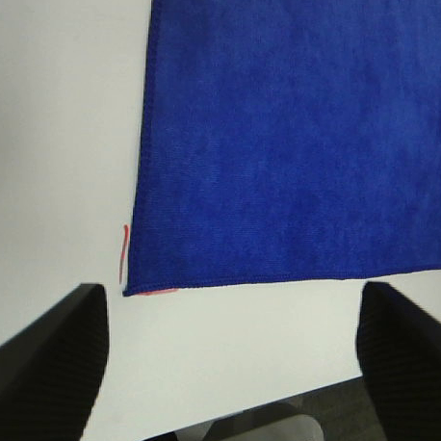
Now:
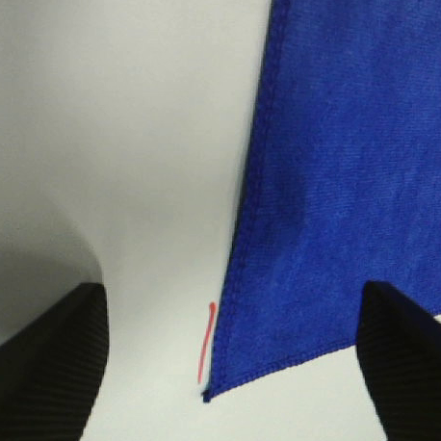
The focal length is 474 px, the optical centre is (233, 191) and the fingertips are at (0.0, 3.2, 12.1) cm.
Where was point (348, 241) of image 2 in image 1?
[221, 201]
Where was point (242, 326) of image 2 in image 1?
[148, 246]
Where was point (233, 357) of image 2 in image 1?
[143, 268]
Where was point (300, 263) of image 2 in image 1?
[186, 209]
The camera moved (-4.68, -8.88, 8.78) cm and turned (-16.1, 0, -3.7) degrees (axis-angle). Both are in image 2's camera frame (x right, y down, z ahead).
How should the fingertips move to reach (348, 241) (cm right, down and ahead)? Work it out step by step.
In image 1: (221, 201)
Lens distortion: small
Without the rotation = (221, 201) rotated by (16.1, 0, 3.7) degrees = (224, 64)
Shift in y = 64 − 241 = -177 px
Pixels from centre = 64 − 191 = -127 px
Depth = (focal length × move down − pixels from centre × move ahead) / shift = (474 × (-8.88) − (-127) × 8.78) / (-177) = (-4209.12 − (-1115.06)) / (-177) = -3094.06 / (-177) = 17.5 cm
Right of the camera = (x − centre x) × depth / focal length = (348 − 233) × 17.5 / 474 = 4.2 cm
Down from the camera = (y − centre y) × depth / focal length = (241 − 191) × 17.5 / 474 = 1.8 cm
From the fingertips = (right, down, depth) − fingertips = (4.2, 1.8, 17.5) − (0.0, 3.2, 12.1) = (4.2, -1.4, 5.4) cm
Between the fingers? no
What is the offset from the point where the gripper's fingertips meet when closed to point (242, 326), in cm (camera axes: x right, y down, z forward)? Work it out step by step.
In image 1: (148, 246)
Lens distortion: small
Without the rotation = (148, 246) rotated by (16.1, 0, 3.7) degrees = (148, 106)
Shift in y = 106 − 326 = -220 px
Pixels from centre = 106 − 191 = -85 px
Depth = (focal length × move down − pixels from centre × move ahead) / shift = (474 × (-8.88) − (-85) × 8.78) / (-220) = (-4209.12 − (-746.3)) / (-220) = -3462.82 / (-220) = 15.7 cm
Right of the camera = (x − centre x) × depth / focal length = (242 − 233) × 15.7 / 474 = 0.3 cm
Down from the camera = (y − centre y) × depth / focal length = (326 − 191) × 15.7 / 474 = 4.5 cm
From the fingertips = (right, down, depth) − fingertips = (0.3, 4.5, 15.7) − (0.0, 3.2, 12.1) = (0.3, 1.3, 3.6) cm
Between the fingers? no
